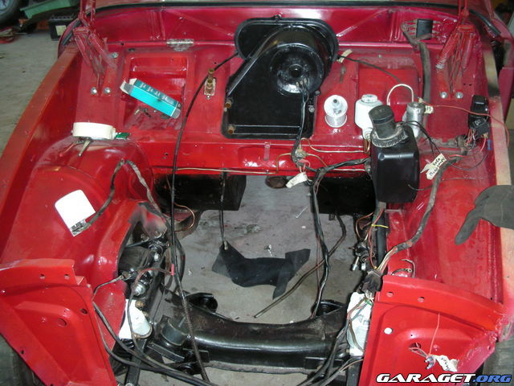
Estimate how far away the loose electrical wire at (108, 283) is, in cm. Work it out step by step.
Endpoints: (93, 292), (124, 275)
True size ≈ 8.6 cm
Apparent size = √((124 − 93)² + (292 − 275)²) = 35 px
Focal length ≈ 520 px
Distance from the camera = focal length × true size ÷ apparent size = 520 × 8.6 ÷ 35 = 127.8 cm
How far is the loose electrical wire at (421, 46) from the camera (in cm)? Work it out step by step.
Endpoints: (427, 19), (425, 102)
True size ≈ 25.0 cm
Apparent size = √((427 − 425)² + (102 − 19)²) = 83 px
Distance from the camera = focal length × true size ÷ apparent size = 520 × 25.0 ÷ 83 = 156.6 cm
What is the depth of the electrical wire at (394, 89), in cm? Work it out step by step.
Endpoints: (385, 97), (414, 97)
True size ≈ 8.4 cm
Apparent size = 414 − 385 = 29 px
Distance from the camera = focal length × true size ÷ apparent size = 520 × 8.4 ÷ 29 = 150.6 cm
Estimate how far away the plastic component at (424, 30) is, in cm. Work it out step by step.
Endpoints: (424, 18), (424, 38)
True size ≈ 6.1 cm
Apparent size = 38 − 18 = 20 px
Distance from the camera = focal length × true size ÷ apparent size = 520 × 6.1 ÷ 20 = 158.6 cm
